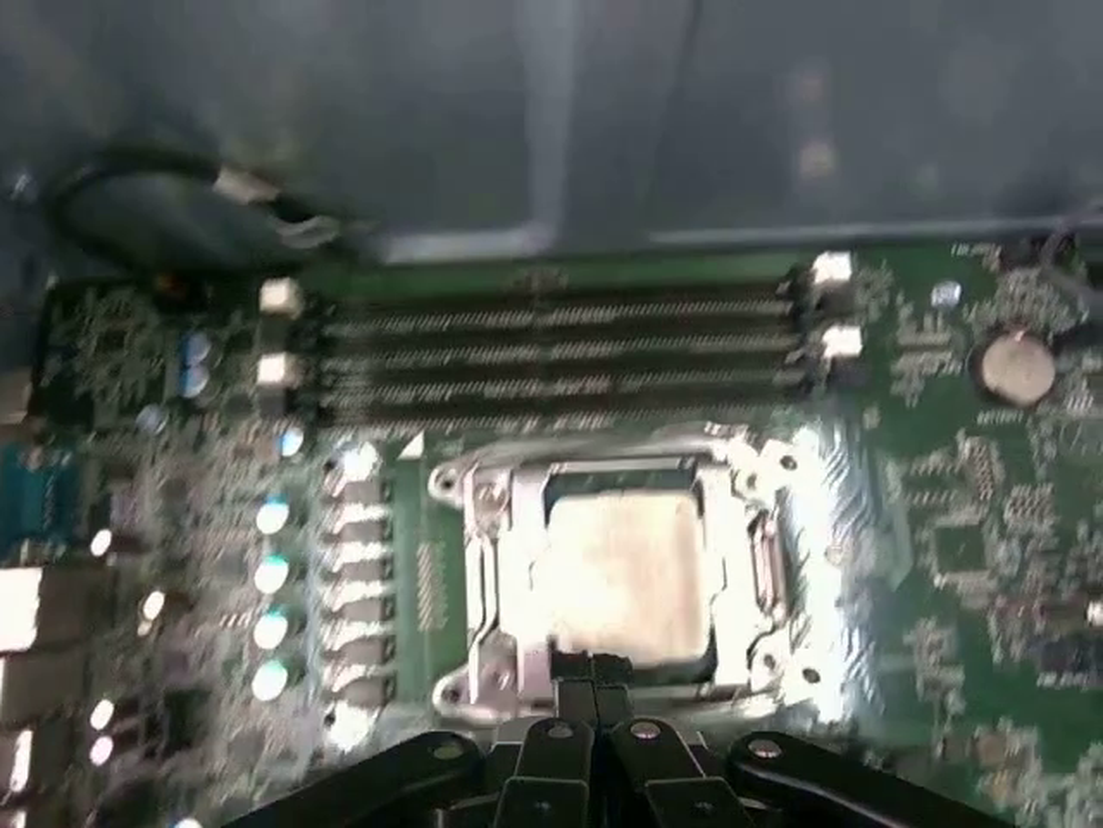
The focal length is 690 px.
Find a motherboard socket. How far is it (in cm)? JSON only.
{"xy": [474, 520], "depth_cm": 18.6}
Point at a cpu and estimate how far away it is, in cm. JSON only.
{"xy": [624, 571], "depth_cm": 17.9}
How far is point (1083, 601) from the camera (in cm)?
18.5
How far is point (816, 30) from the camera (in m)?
0.119
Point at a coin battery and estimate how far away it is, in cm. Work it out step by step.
Location: (1003, 363)
Opposite edges: (986, 350), (1051, 386)
Size in pixels = √((1051 - 986)² + (386 - 350)²) = 74 px
Real size ≈ 2.0 cm
Depth = focal length × real size / size in pixels = 690 × 2.0 / 74 = 18.6 cm
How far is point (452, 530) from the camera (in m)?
0.189
